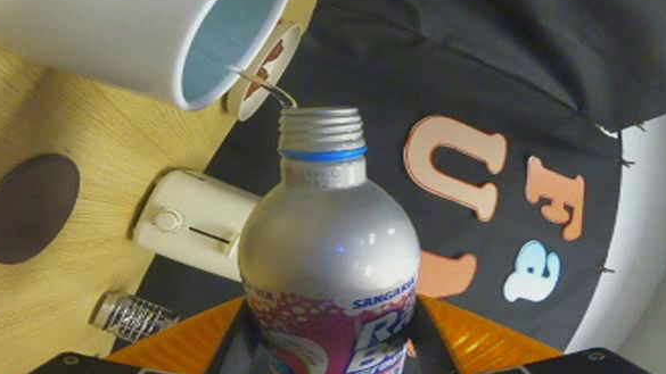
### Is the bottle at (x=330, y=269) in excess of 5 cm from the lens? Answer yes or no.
yes

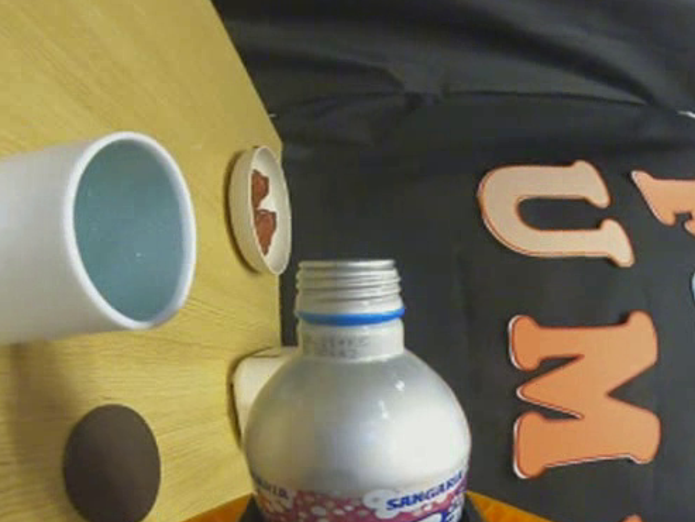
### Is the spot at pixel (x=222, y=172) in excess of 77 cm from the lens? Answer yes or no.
no

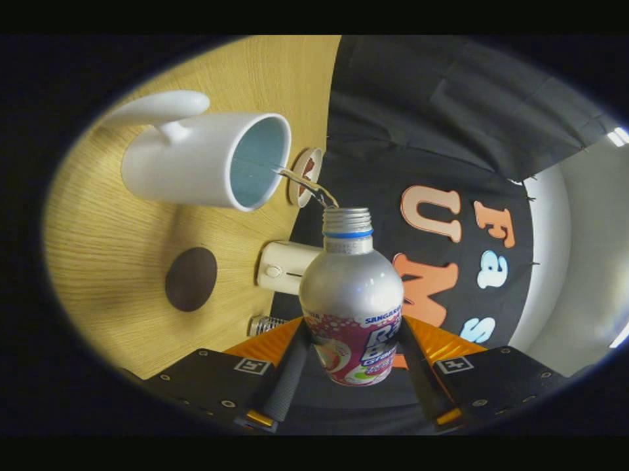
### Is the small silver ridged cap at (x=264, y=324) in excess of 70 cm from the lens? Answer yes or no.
no

